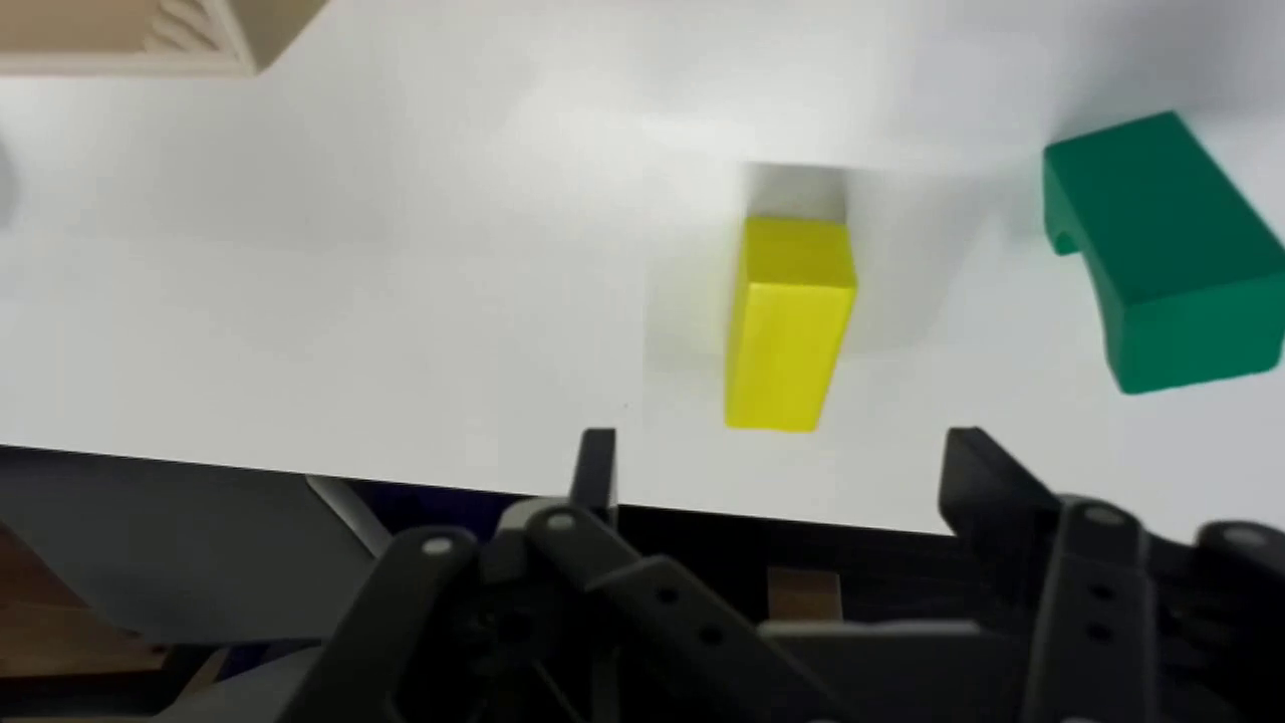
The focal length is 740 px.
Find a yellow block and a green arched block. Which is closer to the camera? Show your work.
Yellow block: pixel (788, 345), depth ~ 20.2 cm
Green arched block: pixel (1176, 231), depth ~ 15.5 cm
Depths: 15.5 < 20.2
Closer: green arched block
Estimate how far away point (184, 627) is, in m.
1.038
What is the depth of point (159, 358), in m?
0.279
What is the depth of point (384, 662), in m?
0.088
